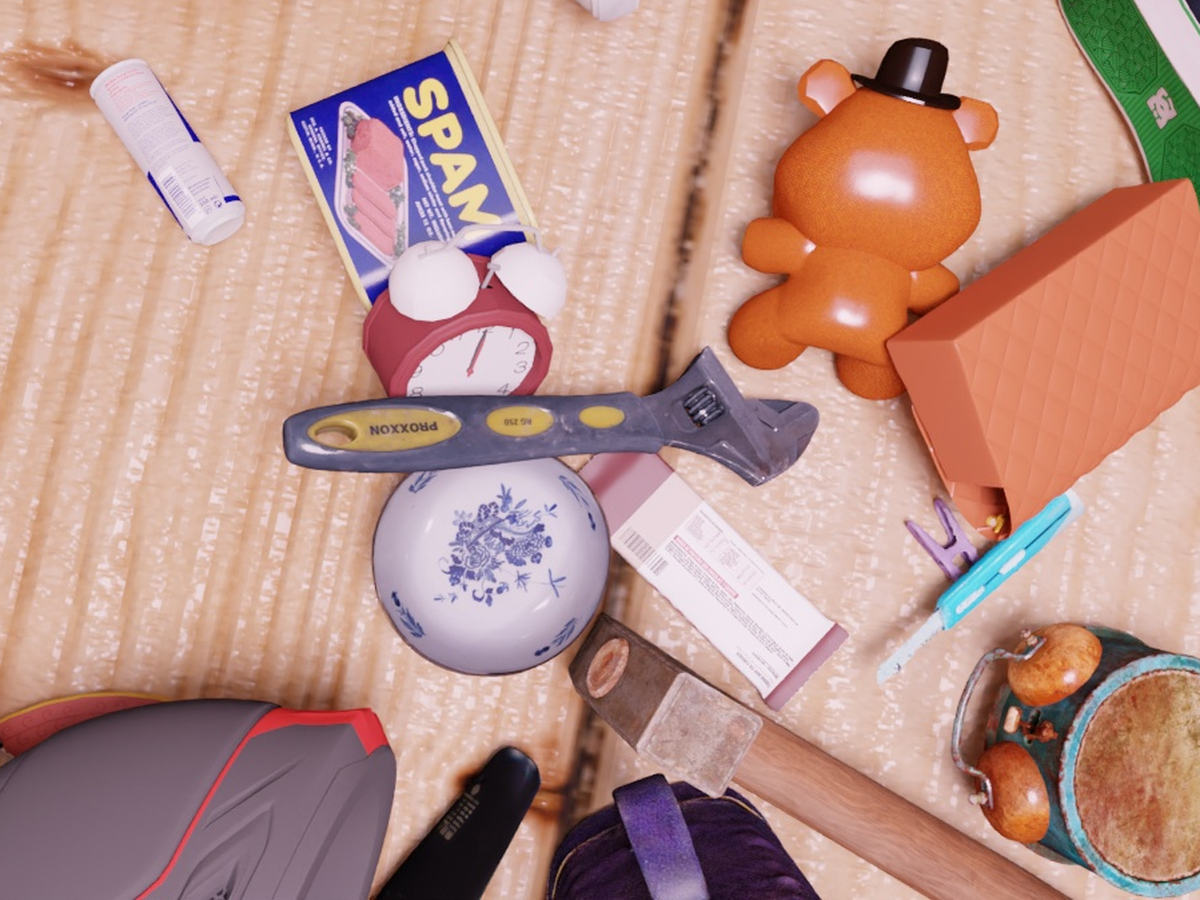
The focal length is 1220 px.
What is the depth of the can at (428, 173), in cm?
61.0
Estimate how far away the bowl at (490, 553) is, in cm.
60.3
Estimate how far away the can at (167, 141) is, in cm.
61.5
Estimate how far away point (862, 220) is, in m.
0.556
